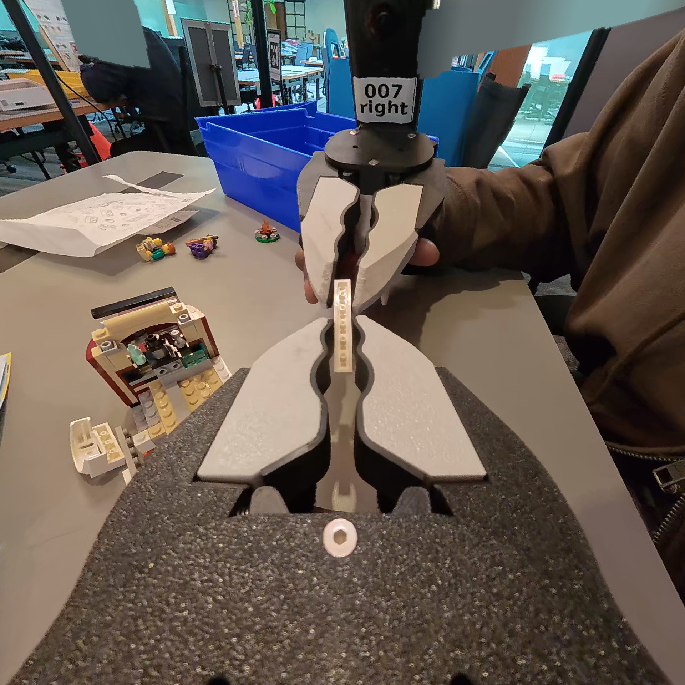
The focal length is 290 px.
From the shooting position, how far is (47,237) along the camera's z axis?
0.307 metres

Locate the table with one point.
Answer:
(463, 370)

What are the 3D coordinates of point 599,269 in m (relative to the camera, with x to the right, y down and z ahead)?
(0.218, -0.062, 0.244)

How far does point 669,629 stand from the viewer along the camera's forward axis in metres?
0.135

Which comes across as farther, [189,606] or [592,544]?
[592,544]

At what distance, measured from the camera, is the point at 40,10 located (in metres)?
1.706

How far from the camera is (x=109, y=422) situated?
0.194 metres

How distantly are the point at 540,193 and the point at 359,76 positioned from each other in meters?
0.232

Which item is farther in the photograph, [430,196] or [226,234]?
[226,234]

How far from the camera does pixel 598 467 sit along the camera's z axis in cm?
18.8

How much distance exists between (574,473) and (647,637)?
0.243 ft

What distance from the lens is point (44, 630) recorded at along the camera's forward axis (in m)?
0.125

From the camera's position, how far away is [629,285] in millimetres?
205

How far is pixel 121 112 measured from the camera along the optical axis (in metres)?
2.397

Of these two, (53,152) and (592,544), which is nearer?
(592,544)

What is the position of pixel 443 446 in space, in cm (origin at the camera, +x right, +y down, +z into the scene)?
(2.5, 2.5, 7.0)

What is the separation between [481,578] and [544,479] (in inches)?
1.16

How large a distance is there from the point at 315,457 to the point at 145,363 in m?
0.164
